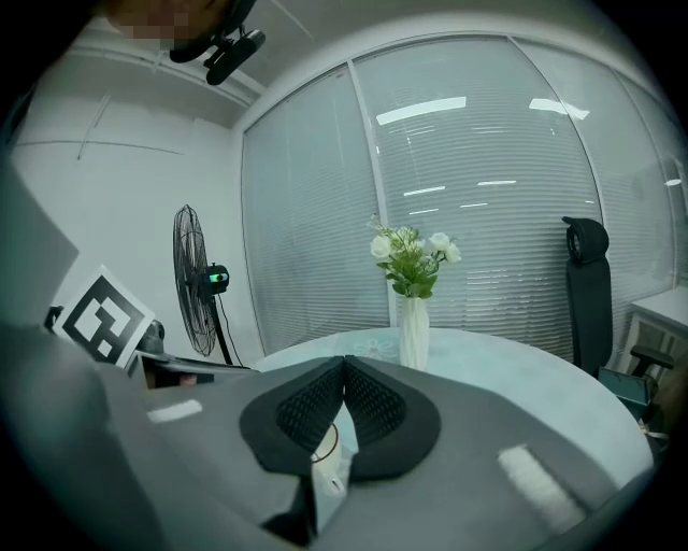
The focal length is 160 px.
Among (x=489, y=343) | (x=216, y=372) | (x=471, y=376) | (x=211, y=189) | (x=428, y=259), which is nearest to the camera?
(x=216, y=372)

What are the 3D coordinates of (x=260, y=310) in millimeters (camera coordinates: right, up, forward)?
(-660, -278, 1175)

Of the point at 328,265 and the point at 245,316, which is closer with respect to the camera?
the point at 328,265

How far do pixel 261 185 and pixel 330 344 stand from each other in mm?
1143

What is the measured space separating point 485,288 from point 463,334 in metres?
0.198

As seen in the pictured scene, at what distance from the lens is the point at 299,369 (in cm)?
8.6

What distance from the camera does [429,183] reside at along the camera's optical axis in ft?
1.871

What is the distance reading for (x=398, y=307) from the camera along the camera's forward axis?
68.9cm

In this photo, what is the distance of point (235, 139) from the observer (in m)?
1.119

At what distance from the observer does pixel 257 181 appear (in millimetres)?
1030

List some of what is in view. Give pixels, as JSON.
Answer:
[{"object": "black office chair", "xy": [586, 291]}]

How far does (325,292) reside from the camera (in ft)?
2.831

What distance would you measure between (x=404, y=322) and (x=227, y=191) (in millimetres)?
1706

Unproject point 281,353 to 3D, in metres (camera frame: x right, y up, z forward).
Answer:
(-0.232, -0.285, 0.534)

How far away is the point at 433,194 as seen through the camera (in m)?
0.570

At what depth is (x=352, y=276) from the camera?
0.780 metres

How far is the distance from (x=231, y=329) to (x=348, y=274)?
1.058 m
